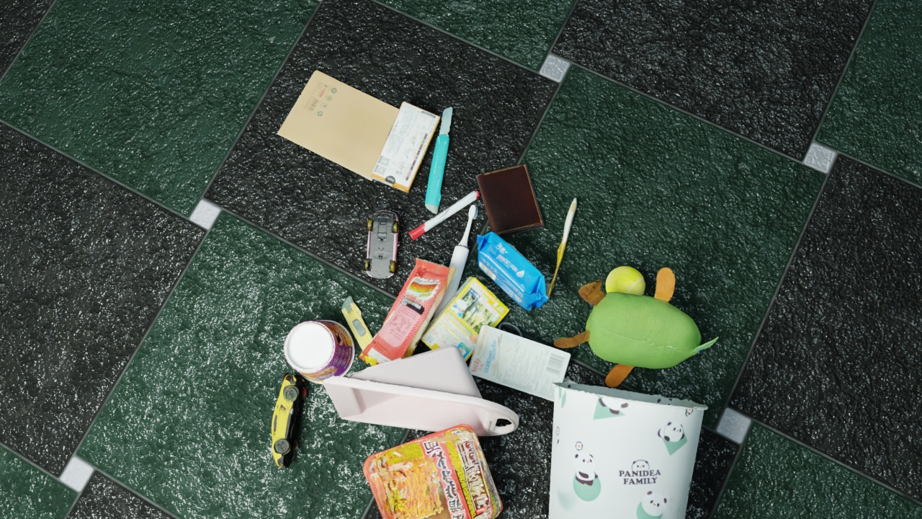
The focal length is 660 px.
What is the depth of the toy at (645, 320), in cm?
107.2
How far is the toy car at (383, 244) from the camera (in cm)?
117.4
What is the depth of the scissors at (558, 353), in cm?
112.7
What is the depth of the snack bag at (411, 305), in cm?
110.6
